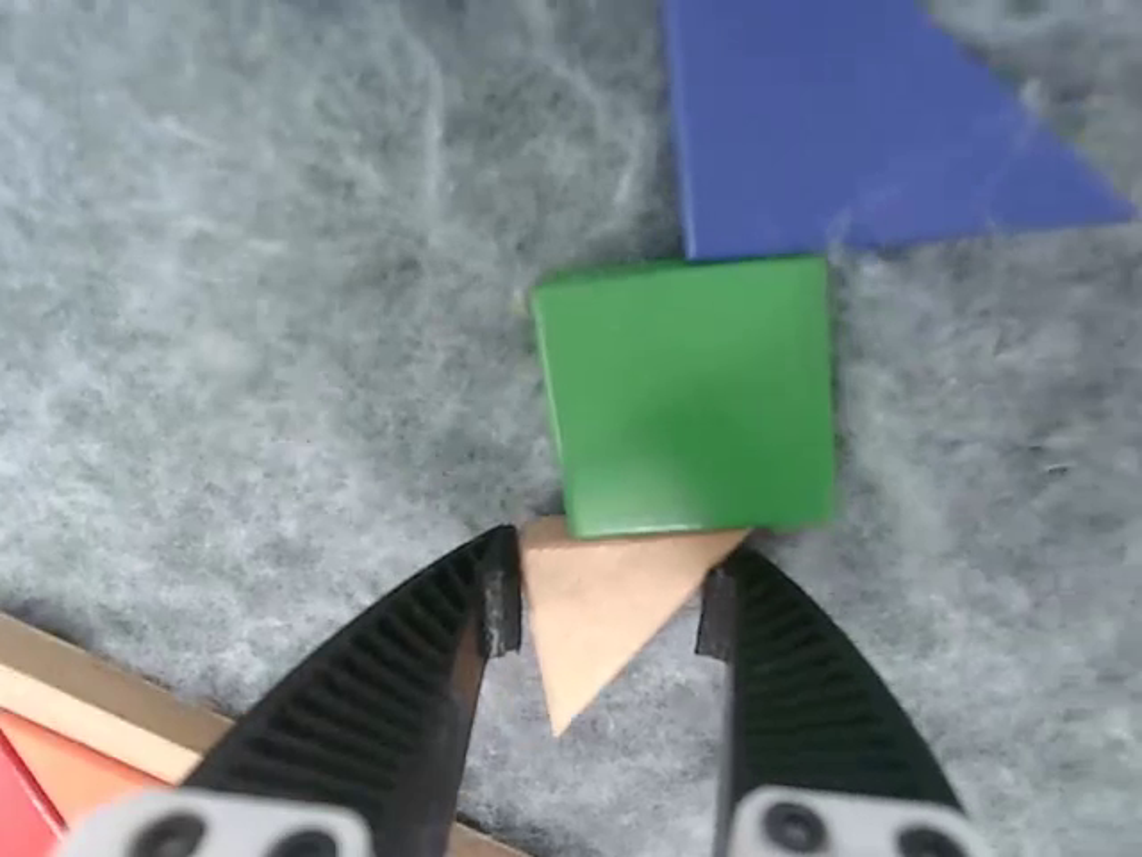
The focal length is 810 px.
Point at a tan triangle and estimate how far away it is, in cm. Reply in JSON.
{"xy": [598, 616], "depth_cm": 11.7}
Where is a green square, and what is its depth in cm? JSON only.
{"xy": [687, 395], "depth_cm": 10.2}
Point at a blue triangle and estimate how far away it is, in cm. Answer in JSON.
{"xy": [839, 116], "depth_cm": 9.0}
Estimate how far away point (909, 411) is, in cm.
10.6
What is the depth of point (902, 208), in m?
0.094
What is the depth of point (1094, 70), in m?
0.087
